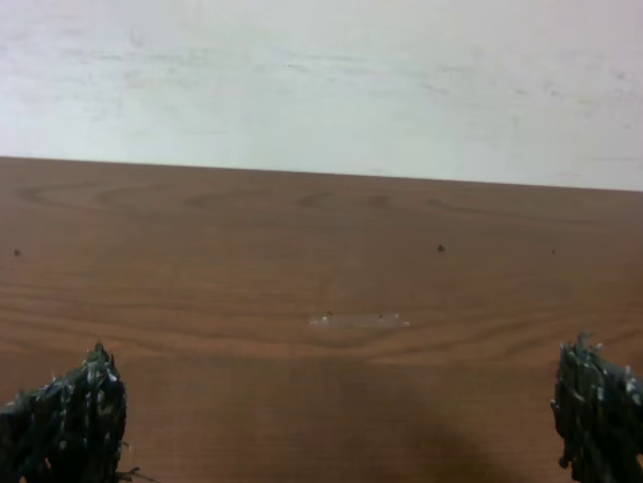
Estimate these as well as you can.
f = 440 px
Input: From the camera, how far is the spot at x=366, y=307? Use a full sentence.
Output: From the lens, the spot at x=366, y=307 is about 375mm away.
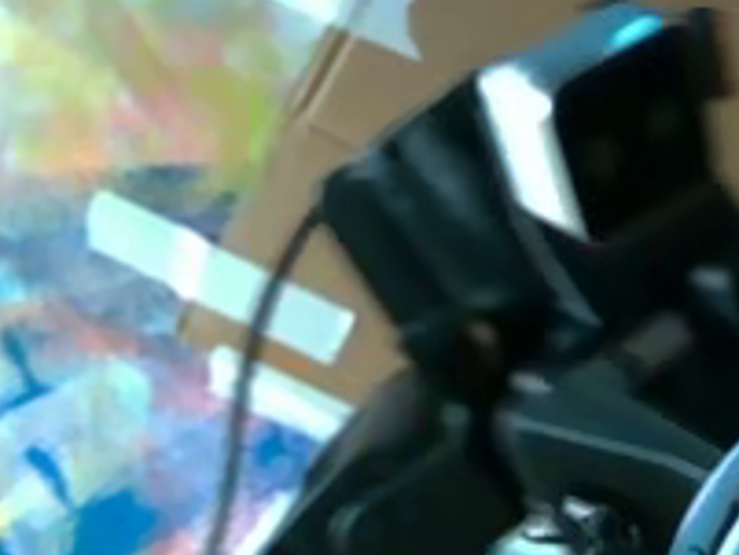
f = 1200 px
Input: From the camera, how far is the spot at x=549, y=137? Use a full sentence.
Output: From the lens, the spot at x=549, y=137 is about 253mm away.
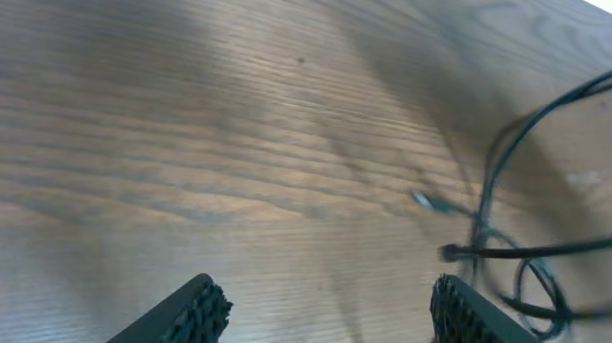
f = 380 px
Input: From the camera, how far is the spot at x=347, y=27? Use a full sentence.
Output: From the lens, the spot at x=347, y=27 is about 360mm away.
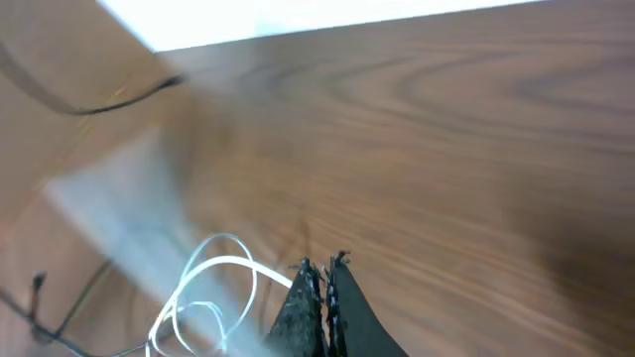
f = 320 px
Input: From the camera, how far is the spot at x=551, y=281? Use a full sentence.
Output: From the lens, the spot at x=551, y=281 is about 177mm away.
